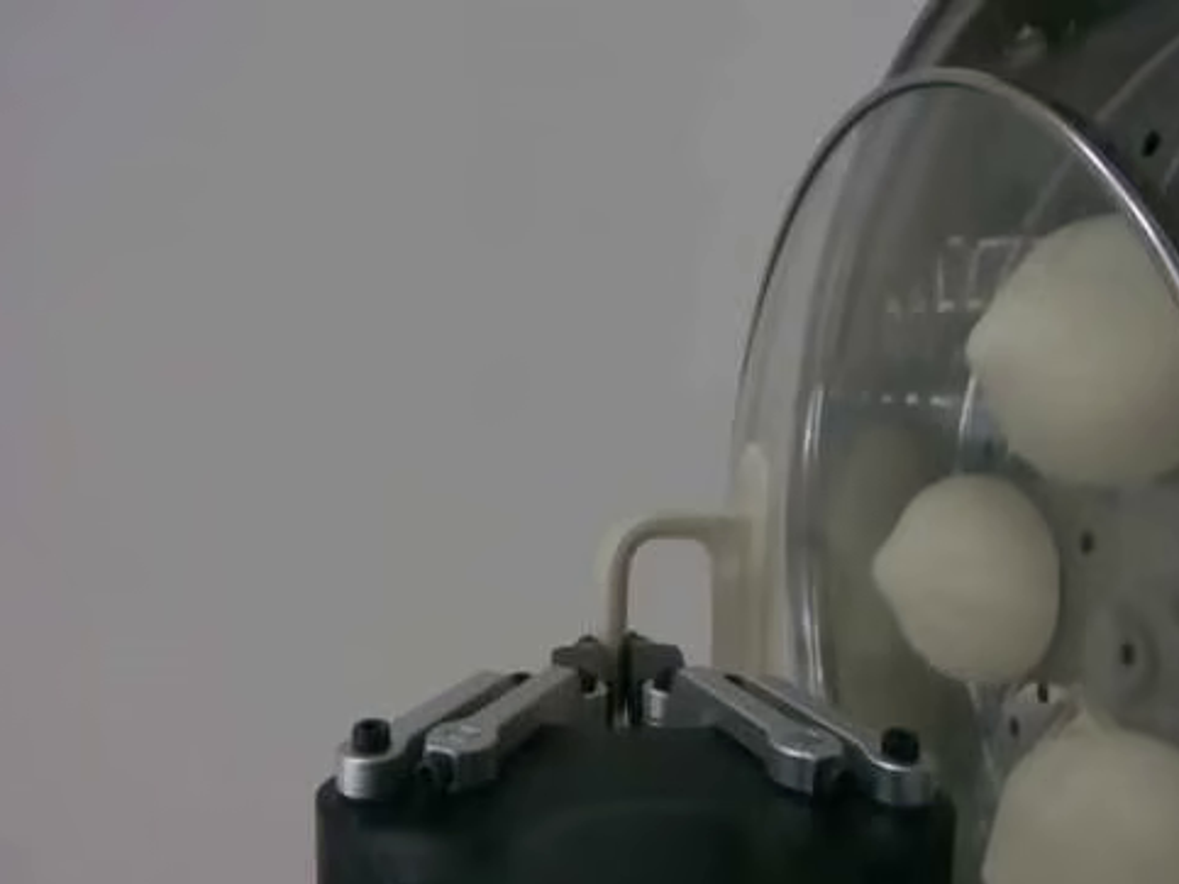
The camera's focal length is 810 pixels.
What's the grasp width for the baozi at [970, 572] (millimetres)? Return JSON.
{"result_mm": 66}
